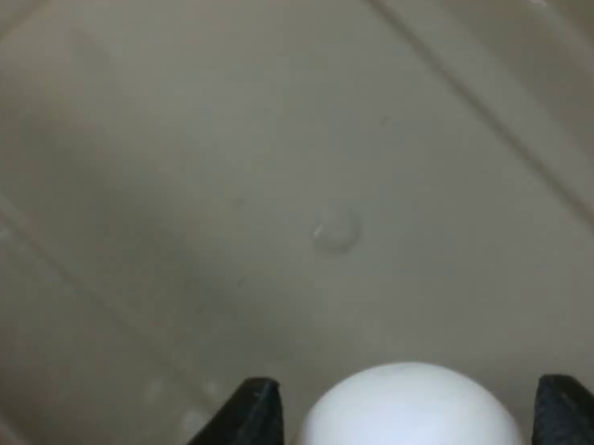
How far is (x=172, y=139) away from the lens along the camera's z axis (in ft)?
0.58

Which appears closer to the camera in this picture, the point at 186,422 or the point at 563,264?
the point at 186,422

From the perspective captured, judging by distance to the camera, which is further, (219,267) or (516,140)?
(516,140)

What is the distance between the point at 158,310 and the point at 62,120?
0.05m

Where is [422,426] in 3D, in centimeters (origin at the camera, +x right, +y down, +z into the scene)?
(1.7, 2.8, 9.8)

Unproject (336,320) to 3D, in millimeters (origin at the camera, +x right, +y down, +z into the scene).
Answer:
(10, 24, 177)

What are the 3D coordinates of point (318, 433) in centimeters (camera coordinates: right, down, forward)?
(0.3, 3.0, 10.3)

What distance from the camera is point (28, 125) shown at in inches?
6.83

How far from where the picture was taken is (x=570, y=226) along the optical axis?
0.19 metres

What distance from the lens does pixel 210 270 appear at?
0.17m

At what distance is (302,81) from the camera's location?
0.19 m

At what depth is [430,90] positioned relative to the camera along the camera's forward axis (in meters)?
0.19

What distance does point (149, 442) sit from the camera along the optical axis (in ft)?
0.54

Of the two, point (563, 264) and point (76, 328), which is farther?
point (563, 264)

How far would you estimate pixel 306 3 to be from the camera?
19.2 centimetres

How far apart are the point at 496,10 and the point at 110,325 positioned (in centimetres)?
13.0

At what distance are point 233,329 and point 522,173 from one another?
0.288 ft

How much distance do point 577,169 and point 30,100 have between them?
0.14 meters

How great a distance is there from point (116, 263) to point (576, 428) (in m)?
0.11

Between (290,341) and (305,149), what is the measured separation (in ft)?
0.16

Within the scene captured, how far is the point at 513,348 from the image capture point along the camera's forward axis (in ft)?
0.60
